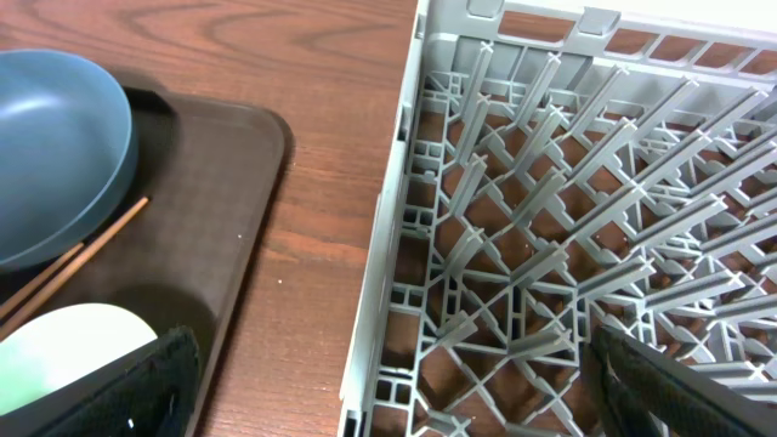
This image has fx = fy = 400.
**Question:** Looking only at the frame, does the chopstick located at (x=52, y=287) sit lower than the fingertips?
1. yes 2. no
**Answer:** 2.

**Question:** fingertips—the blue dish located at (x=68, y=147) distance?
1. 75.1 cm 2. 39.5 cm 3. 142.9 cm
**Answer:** 2.

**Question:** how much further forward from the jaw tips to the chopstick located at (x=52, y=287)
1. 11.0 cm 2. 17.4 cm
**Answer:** 2.

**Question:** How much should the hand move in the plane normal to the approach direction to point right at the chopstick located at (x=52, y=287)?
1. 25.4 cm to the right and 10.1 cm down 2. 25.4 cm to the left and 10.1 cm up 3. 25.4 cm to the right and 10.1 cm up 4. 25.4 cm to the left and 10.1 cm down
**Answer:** 4.

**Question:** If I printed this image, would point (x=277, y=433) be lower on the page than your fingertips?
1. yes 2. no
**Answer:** 1.

